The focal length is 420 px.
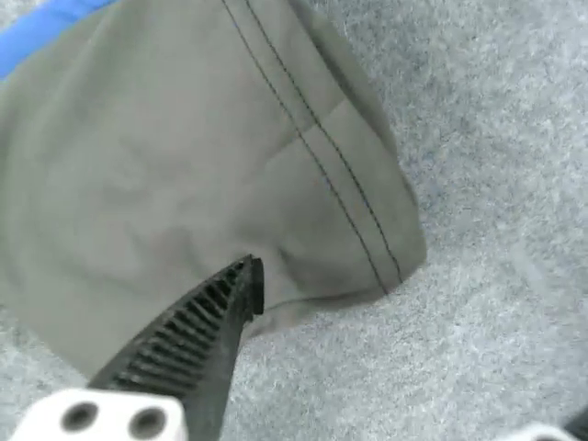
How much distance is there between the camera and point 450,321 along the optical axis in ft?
0.86

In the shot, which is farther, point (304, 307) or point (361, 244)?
point (304, 307)

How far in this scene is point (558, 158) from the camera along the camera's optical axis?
24.5 cm

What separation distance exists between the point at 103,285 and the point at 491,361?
0.23m

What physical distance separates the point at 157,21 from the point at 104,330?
0.419 ft

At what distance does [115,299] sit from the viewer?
176mm

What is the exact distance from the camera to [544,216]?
0.25m

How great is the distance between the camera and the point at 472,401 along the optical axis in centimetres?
27.1

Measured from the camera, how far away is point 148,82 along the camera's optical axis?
162 mm

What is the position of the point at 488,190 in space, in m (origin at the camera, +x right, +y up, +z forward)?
(0.119, 0.014, 0.249)

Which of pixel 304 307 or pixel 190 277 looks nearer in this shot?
pixel 190 277

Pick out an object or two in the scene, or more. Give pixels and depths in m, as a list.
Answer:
- olive shirt (185, 156): 0.167 m

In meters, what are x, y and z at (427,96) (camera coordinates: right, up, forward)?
(0.081, 0.068, 0.243)

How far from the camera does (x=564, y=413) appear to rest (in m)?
0.27

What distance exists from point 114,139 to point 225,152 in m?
0.04

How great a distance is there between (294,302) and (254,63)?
10.0 centimetres

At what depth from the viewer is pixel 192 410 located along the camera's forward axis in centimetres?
6.1

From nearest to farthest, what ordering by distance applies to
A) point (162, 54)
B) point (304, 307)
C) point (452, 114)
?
point (162, 54)
point (304, 307)
point (452, 114)
